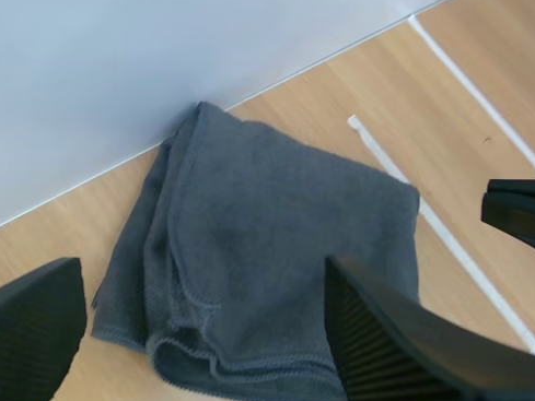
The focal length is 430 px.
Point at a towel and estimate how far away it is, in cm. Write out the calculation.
Pixel: (258, 258)
Endpoints: (217, 395), (318, 150)
Span in pixels = sqrt((318 - 217)^2 + (395 - 150)^2) = 265 px
Actual span ≈ 18.2 cm
Depth = focal length * actual span / span in pixels = 430 * 18.2 / 265 = 29.5 cm
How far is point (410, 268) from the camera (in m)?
0.31
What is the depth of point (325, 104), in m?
0.38
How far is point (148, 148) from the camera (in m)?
0.30
